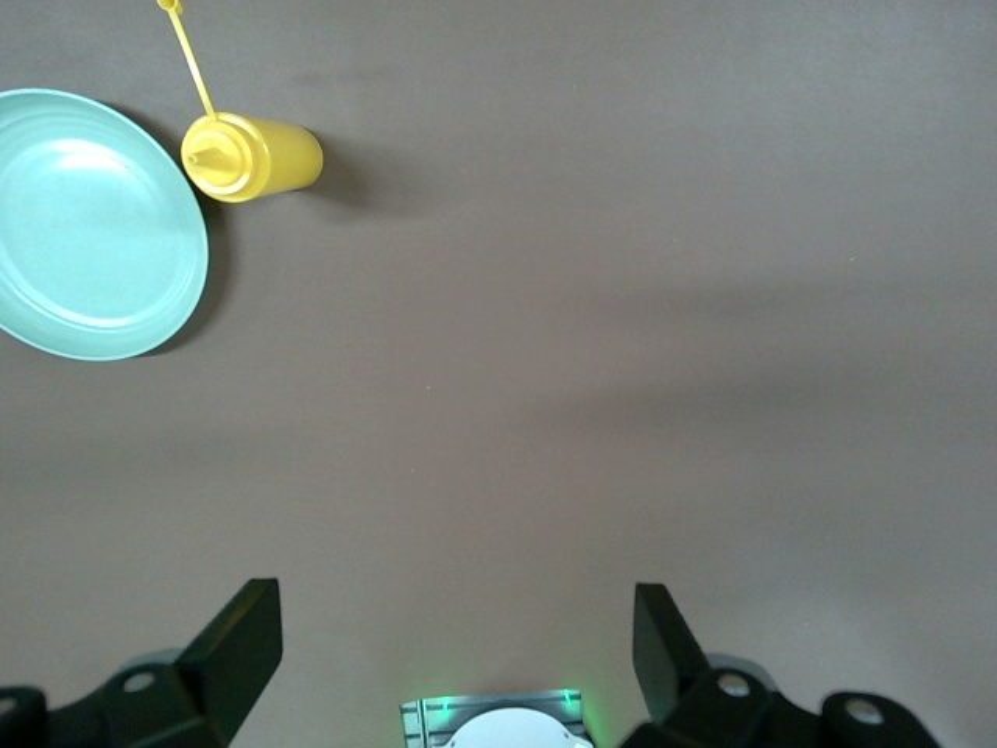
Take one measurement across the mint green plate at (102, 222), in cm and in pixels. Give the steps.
Real span ≈ 19.2 cm
Opposite edges: (103, 106), (103, 359)
Span in the image = 359 - 106 = 253 px
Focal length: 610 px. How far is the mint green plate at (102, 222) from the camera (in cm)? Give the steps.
Depth = focal length × real span / span in the image = 610 × 19.2 / 253 = 46.3 cm
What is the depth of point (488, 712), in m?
0.648
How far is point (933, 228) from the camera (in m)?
0.509
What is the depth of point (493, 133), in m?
0.464
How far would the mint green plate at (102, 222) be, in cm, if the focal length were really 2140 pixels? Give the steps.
Depth = focal length × real span / span in the image = 2140 × 19.2 / 253 = 162.4 cm
